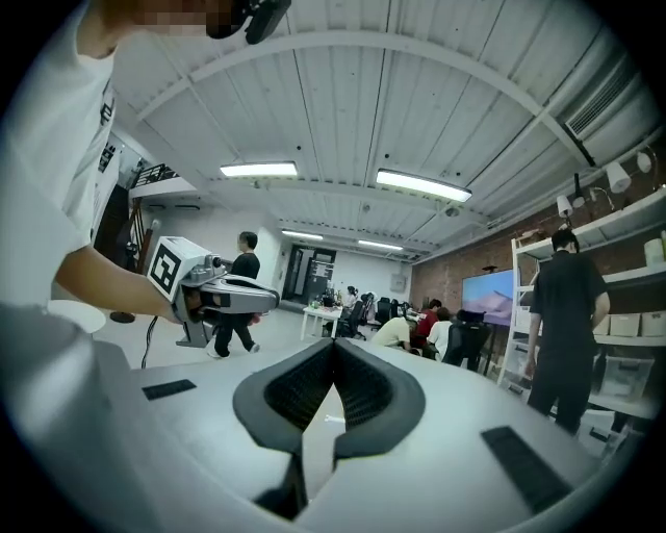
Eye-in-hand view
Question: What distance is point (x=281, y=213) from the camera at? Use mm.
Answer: Roughly 4254 millimeters.

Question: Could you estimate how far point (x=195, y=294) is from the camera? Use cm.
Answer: It's 16.4 centimeters away.

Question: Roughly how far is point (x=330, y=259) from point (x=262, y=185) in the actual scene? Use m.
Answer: Best guess: 3.043 meters.

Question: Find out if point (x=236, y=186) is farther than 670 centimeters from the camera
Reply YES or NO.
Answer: NO

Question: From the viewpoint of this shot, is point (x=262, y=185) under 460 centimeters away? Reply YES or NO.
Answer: YES

